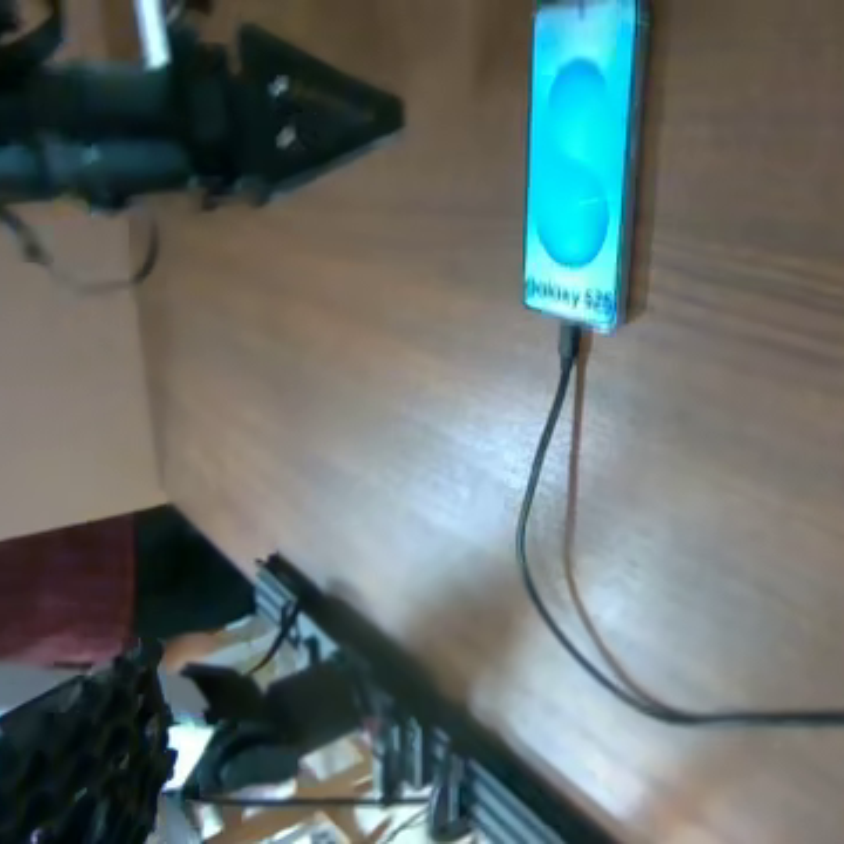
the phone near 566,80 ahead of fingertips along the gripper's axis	0.322 m
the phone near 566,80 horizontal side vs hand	right
